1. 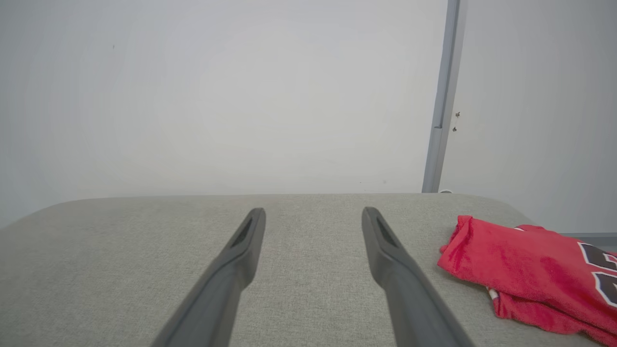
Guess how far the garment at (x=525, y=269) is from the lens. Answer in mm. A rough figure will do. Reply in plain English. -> The distance between the lens and the garment at (x=525, y=269) is 227 mm.
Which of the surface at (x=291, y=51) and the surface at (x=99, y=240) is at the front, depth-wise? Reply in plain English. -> Between the surface at (x=99, y=240) and the surface at (x=291, y=51), the nearer to the camera turns out to be the surface at (x=99, y=240).
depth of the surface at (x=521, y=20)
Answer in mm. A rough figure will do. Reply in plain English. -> The distance from the camera to the surface at (x=521, y=20) comes out to 497 mm.
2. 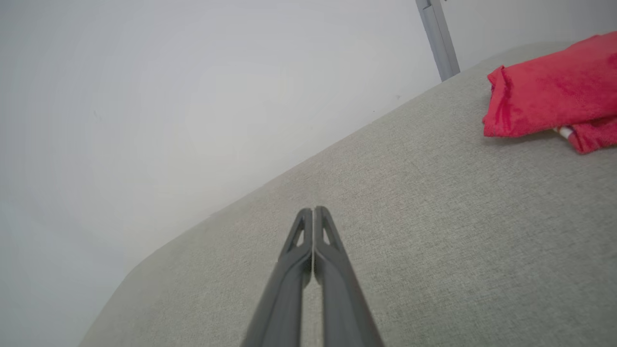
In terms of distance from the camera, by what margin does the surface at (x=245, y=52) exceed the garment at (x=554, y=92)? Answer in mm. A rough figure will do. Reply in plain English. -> The depth gap between the garment at (x=554, y=92) and the farther surface at (x=245, y=52) is 332 mm.
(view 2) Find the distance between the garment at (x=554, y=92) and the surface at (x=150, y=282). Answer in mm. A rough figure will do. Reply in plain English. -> The Euclidean distance from the garment at (x=554, y=92) to the surface at (x=150, y=282) measures 625 mm.
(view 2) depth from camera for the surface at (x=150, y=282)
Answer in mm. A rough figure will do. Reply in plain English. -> The surface at (x=150, y=282) lies at roughly 441 mm from the camera.
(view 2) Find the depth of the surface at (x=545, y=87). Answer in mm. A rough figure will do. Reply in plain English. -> The distance from the camera to the surface at (x=545, y=87) comes out to 197 mm.
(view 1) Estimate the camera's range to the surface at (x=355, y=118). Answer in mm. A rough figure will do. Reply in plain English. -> Looking through the camera, the surface at (x=355, y=118) is about 585 mm away.
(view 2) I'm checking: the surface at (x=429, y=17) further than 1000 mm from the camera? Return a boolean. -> false
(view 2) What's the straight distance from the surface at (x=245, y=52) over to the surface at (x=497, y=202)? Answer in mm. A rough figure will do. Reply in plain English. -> The 3D distance between the surface at (x=245, y=52) and the surface at (x=497, y=202) comes to 529 mm.
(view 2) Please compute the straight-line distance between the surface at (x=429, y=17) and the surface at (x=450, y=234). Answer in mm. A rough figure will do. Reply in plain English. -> The vector from the surface at (x=429, y=17) to the surface at (x=450, y=234) has a length of 534 mm.
